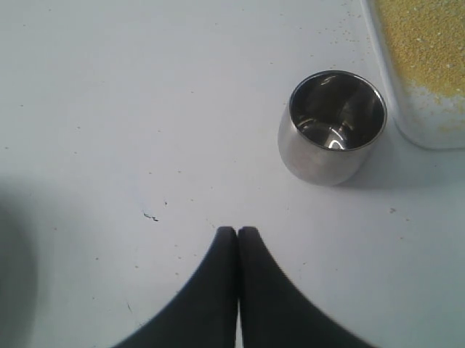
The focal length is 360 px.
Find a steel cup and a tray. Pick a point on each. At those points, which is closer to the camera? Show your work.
Steel cup: pixel (323, 155), depth ≈ 24.9 cm
Tray: pixel (418, 127), depth ≈ 32.9 cm
Depths: 24.9 < 32.9
Answer: steel cup
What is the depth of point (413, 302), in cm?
26.7
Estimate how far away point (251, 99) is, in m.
0.349
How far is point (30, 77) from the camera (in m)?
0.364
